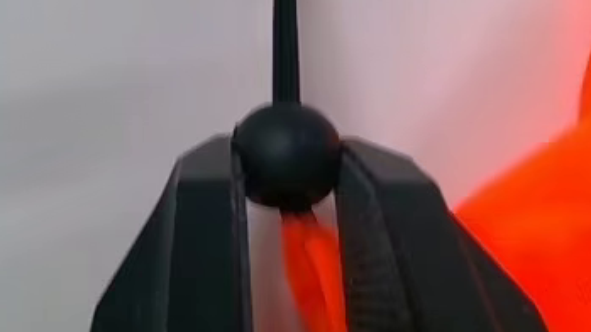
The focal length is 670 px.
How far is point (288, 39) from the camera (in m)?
0.12
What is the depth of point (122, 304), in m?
0.07
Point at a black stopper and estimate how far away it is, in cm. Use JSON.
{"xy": [285, 141], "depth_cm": 9.8}
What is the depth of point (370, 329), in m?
0.08
